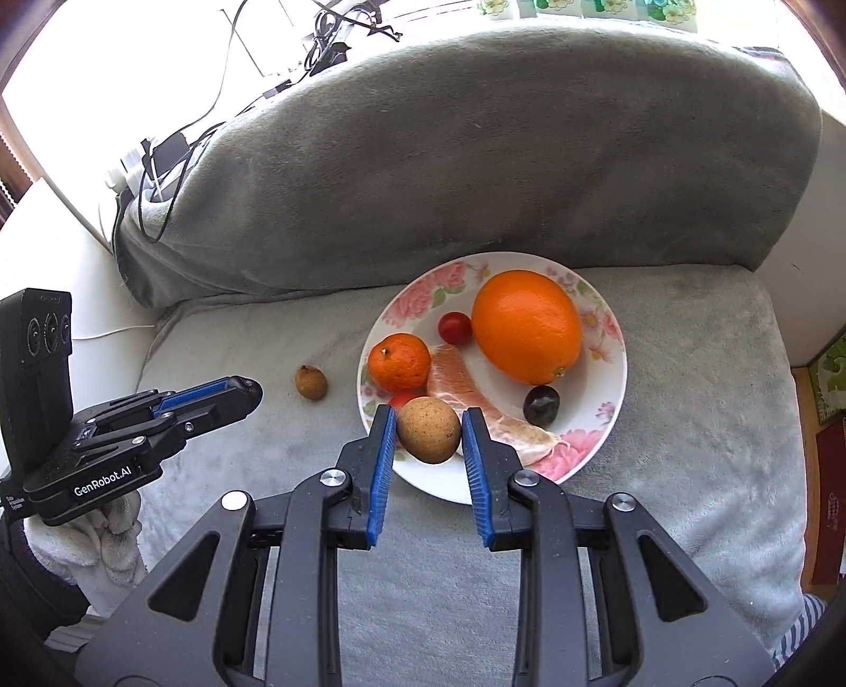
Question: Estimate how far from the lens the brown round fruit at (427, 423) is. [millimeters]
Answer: 115 mm

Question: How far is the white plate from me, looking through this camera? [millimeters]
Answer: 179 mm

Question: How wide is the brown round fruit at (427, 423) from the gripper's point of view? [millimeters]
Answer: 26 mm

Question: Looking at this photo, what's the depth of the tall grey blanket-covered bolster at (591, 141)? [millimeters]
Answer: 150 mm

